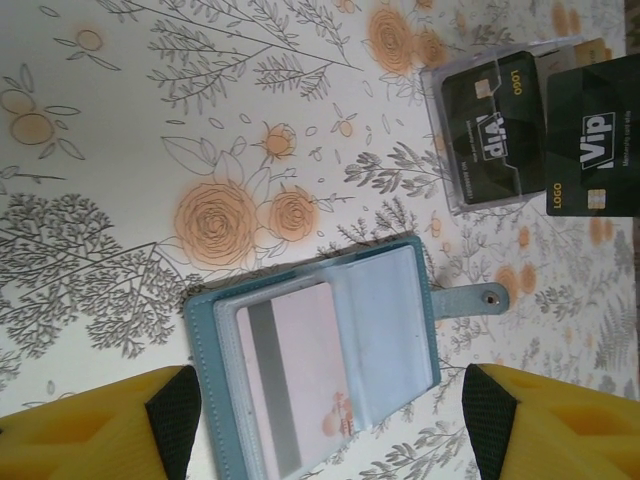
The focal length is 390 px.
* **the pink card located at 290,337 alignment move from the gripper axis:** Left by 1.8 cm, down by 5.4 cm
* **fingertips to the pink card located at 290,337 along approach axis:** 8.1 cm
